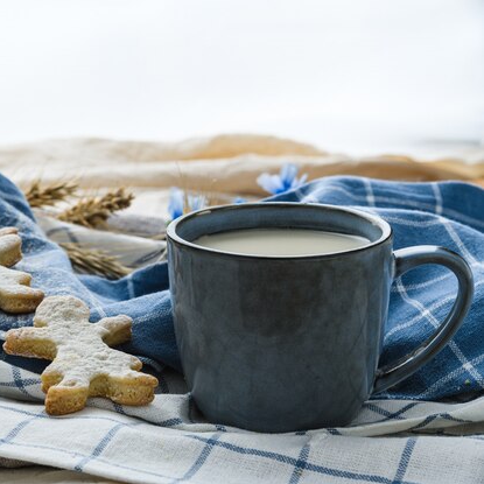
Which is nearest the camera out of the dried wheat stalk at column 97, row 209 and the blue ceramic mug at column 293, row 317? blue ceramic mug
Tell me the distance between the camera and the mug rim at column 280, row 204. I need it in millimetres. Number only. 611
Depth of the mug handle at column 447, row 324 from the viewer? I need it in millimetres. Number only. 584
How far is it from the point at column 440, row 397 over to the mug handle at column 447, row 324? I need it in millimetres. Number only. 38
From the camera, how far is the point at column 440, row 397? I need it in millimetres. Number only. 606
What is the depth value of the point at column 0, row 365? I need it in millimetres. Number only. 614
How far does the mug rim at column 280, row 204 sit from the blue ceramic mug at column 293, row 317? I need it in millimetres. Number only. 71
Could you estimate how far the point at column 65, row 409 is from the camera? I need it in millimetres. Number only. 586
